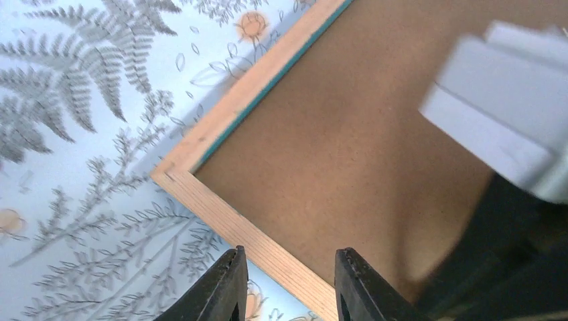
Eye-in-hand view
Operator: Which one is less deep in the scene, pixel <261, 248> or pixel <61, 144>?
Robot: pixel <261, 248>
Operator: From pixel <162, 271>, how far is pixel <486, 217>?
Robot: 153 mm
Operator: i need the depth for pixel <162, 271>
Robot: 151 mm
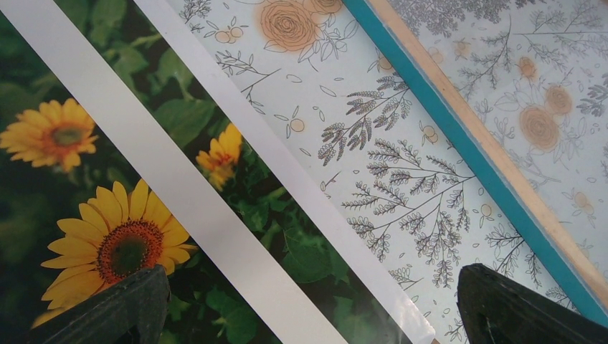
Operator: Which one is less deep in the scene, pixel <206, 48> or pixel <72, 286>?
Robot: pixel <72, 286>
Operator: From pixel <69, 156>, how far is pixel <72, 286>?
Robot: 66 mm
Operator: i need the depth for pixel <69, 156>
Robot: 162 mm
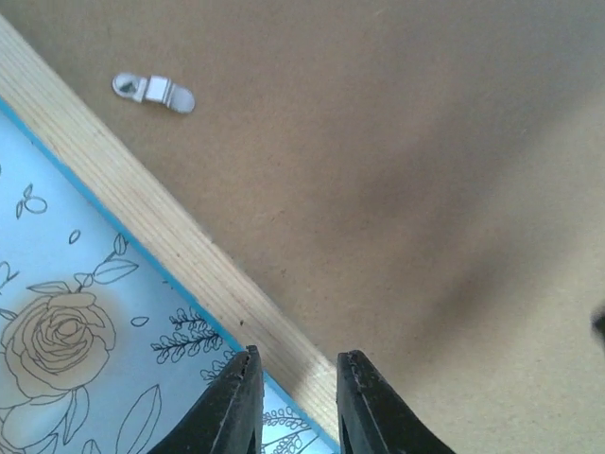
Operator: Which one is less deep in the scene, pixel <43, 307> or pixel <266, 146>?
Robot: pixel <43, 307>
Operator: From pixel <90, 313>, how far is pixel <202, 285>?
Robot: 33 mm
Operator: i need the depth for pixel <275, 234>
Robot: 128 mm
